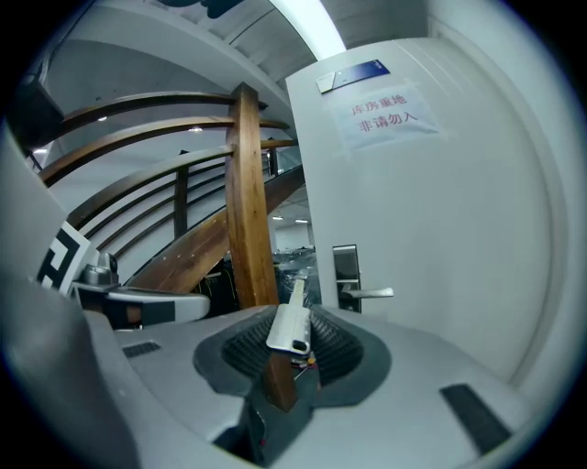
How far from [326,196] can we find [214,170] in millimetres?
2092

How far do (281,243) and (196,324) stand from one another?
3339 mm

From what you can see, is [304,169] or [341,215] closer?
[341,215]

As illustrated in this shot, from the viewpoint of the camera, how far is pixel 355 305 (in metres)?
0.360

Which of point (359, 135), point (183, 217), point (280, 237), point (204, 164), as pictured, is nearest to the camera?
point (359, 135)

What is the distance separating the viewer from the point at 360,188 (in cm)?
35.4

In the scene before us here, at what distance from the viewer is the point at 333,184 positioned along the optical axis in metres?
0.395

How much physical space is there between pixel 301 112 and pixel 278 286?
106.8 cm

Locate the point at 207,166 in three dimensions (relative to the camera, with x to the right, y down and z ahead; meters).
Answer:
(-1.262, -1.002, 1.709)

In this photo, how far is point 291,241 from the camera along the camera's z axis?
3419 mm

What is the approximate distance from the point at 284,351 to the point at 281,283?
3.319ft

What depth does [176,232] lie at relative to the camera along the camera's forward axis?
1.361 metres

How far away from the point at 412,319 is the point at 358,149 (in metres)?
0.508

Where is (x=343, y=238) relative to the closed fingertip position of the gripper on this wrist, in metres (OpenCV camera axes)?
(0.148, -0.042, 0.279)

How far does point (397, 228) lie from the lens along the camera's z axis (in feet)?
1.012

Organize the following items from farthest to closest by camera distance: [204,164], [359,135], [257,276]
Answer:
[204,164] → [257,276] → [359,135]

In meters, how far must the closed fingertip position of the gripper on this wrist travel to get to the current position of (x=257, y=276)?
0.527

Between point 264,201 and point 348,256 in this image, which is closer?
point 348,256

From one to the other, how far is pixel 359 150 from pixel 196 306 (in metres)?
0.494

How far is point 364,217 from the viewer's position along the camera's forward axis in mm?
353

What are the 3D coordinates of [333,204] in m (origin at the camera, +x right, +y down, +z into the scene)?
(0.115, -0.090, 0.398)

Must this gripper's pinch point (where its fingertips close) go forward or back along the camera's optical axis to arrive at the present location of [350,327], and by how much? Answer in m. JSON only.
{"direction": "back", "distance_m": 0.036}

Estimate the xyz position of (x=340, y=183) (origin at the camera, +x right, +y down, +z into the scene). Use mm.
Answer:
(136, -151, 383)

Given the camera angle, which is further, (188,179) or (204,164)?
(204,164)

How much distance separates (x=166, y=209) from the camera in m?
1.321

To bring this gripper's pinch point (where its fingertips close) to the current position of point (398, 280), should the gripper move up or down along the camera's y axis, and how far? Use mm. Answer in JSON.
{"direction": "down", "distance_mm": 68}

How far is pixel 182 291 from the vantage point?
0.437m
